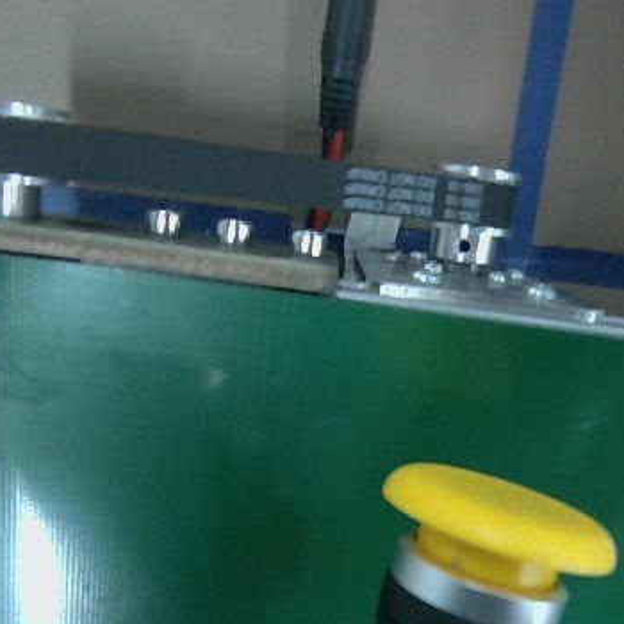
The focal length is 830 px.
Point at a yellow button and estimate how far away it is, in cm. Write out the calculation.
Pixel: (496, 533)
Edge pixels: (383, 491), (605, 574)
Span in the image = √((605 − 383)² + (574 − 491)²) = 237 px
Physical span ≈ 4.1 cm
Depth = focal length × physical span ÷ span in the image = 830 × 4.1 ÷ 237 = 14.4 cm
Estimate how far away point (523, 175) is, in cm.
22.4
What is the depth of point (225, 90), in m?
0.213
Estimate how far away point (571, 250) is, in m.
0.232
